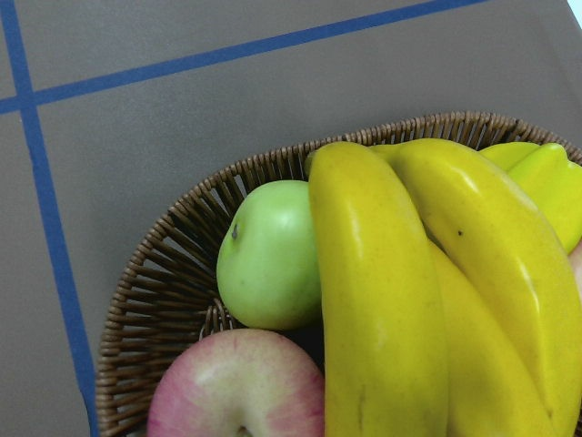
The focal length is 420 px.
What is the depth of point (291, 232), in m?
0.180
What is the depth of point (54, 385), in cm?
23.0
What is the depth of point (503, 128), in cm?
24.3
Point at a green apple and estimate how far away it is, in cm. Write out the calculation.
Pixel: (267, 270)
Opposite edges: (257, 187), (274, 328)
Size in the image = √((274 − 257)² + (328 − 187)²) = 142 px
Real size ≈ 6.5 cm
Depth = focal length × real size ÷ size in the image = 420 × 6.5 ÷ 142 = 19.2 cm
